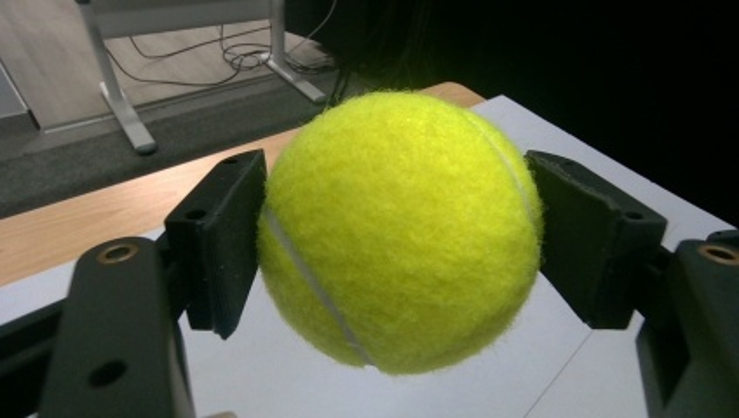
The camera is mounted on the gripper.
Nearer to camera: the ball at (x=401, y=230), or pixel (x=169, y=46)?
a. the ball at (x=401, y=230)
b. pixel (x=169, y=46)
a.
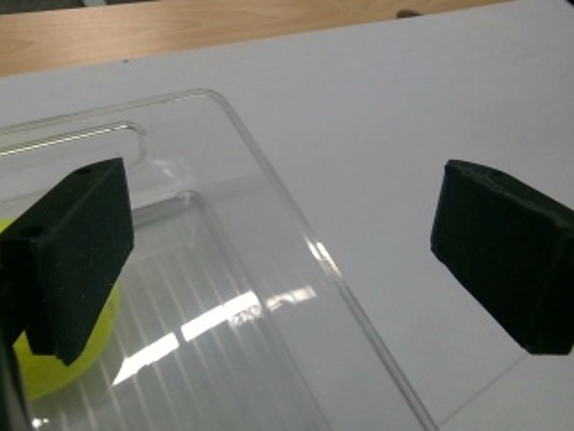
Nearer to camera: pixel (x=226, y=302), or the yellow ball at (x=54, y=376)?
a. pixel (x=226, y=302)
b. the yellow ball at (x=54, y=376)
b.
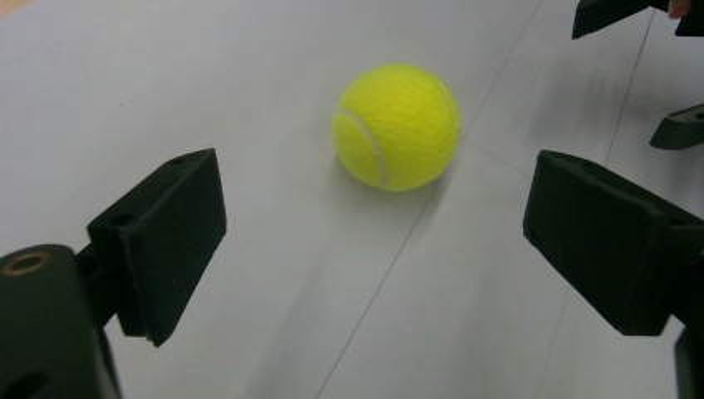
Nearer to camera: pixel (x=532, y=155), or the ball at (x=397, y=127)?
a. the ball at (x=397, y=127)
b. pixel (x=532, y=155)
a.
